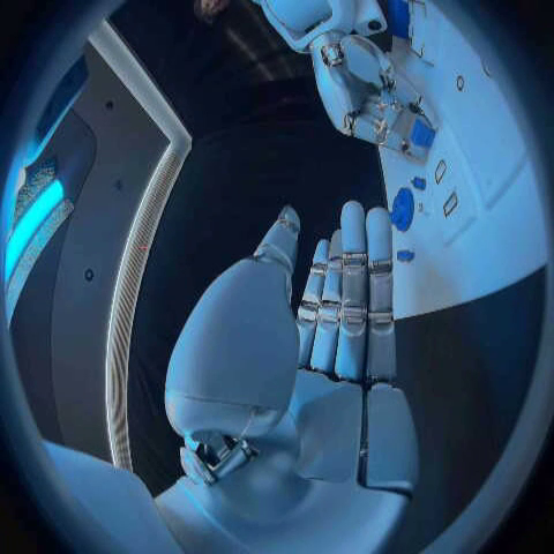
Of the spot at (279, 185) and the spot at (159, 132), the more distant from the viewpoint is the spot at (159, 132).
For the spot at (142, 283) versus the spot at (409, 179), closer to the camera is the spot at (409, 179).
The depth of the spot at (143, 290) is 100.9cm.
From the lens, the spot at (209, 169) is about 103.6cm away.
